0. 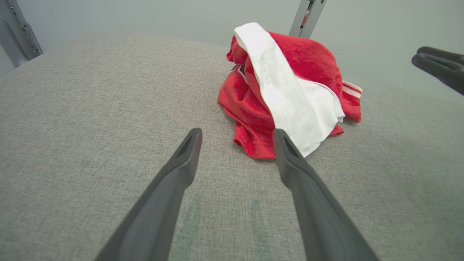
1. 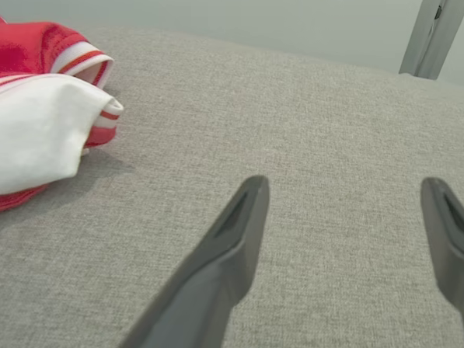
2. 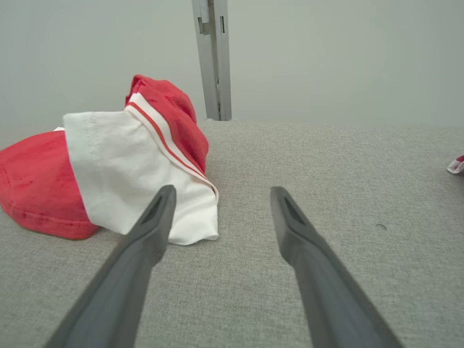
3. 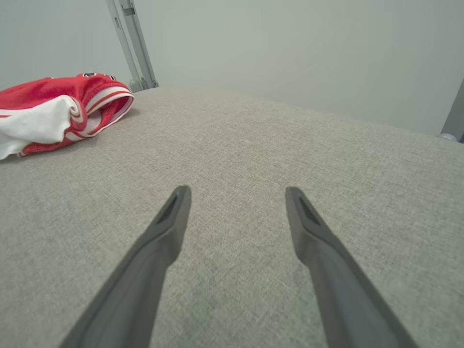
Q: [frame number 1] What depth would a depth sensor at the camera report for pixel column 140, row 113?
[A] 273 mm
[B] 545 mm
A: A
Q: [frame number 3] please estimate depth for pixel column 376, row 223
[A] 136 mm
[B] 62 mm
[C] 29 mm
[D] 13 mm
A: A
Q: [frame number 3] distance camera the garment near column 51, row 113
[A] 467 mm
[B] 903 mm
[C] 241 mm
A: C
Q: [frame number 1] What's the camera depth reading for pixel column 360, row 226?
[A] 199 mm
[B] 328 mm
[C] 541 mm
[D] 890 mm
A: A
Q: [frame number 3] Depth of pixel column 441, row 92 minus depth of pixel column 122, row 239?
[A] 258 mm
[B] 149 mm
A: A
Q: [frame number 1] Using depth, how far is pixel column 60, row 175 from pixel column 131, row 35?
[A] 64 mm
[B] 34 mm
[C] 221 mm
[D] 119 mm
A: C
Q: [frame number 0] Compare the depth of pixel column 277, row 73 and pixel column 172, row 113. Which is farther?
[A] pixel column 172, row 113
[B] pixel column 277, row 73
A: A
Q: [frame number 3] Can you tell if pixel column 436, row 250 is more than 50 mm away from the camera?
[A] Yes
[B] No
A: A
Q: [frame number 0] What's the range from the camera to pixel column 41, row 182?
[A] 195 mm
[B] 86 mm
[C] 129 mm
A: C
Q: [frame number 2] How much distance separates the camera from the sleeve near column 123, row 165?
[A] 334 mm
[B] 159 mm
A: B
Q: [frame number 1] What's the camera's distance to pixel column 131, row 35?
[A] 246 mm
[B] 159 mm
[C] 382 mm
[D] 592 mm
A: C
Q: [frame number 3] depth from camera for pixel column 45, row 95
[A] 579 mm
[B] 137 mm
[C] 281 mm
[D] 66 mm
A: C
